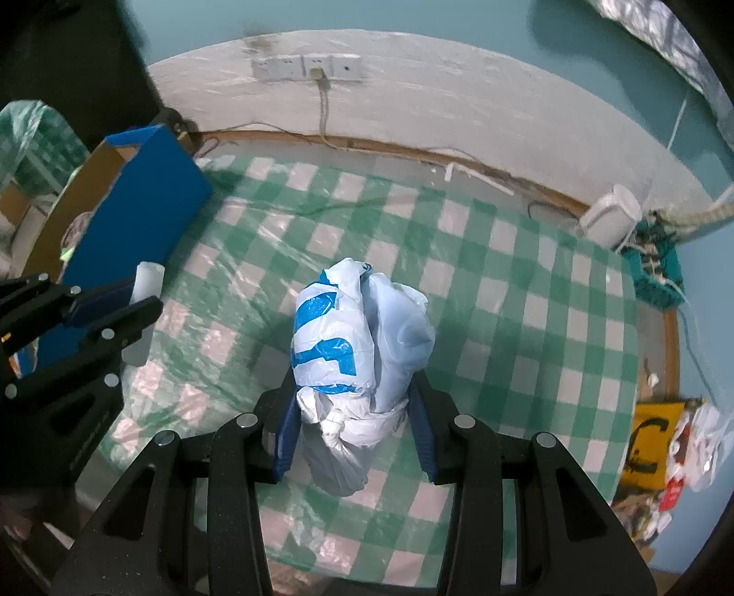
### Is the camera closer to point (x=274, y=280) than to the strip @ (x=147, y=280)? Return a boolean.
false

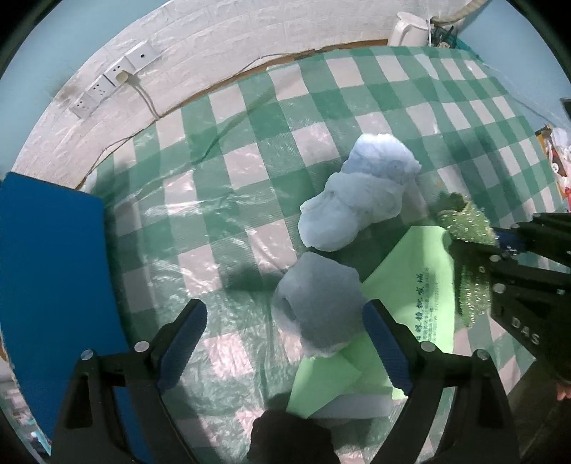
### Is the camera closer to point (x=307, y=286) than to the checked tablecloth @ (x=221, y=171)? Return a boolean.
true

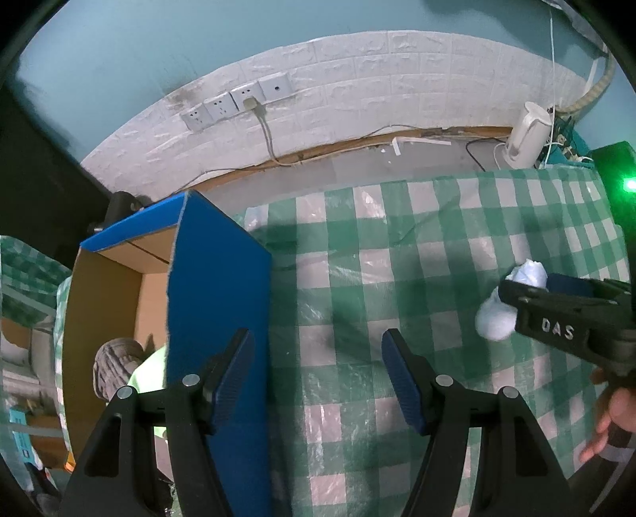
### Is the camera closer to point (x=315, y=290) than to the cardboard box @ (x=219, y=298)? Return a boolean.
false

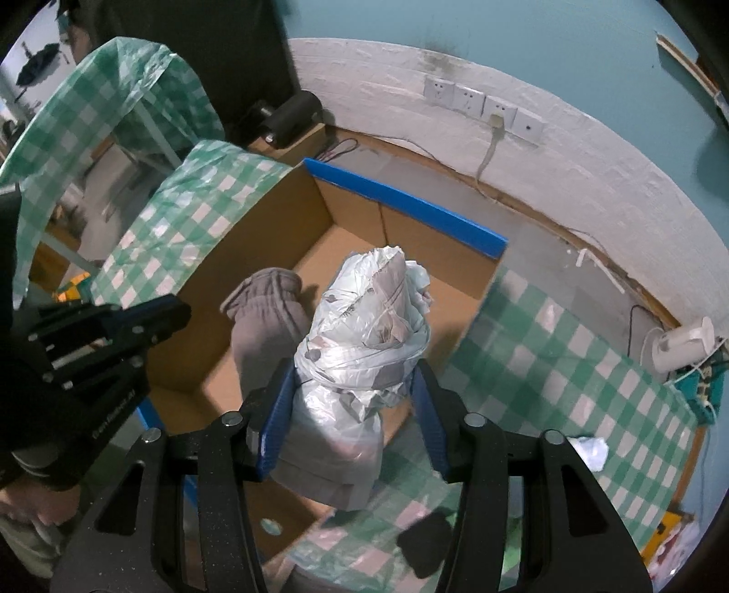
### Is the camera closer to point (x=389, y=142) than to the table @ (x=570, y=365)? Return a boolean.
false

